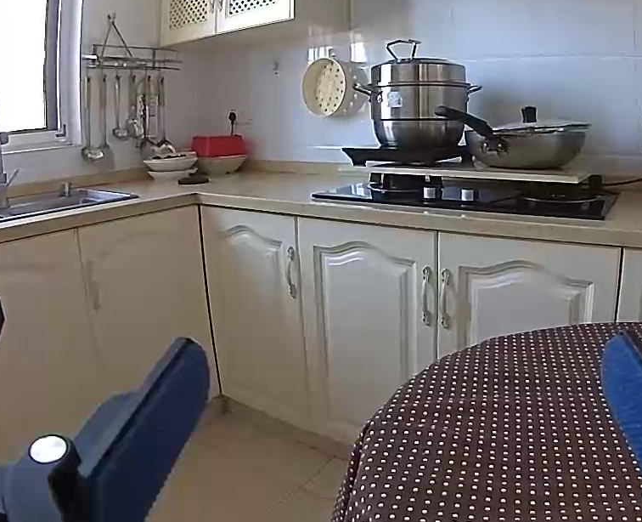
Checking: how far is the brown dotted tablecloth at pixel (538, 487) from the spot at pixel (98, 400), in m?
1.34 m
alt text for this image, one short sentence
A kitchen corner with cream cabinets, steel cookware by the stove and a dotted cloth in the foreground, seen past blue gripper fingers.
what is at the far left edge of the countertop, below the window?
a metal sink
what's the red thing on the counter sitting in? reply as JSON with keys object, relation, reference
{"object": "red box-like item", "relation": "in", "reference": "bowl"}
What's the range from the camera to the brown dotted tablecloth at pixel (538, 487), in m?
0.38 m
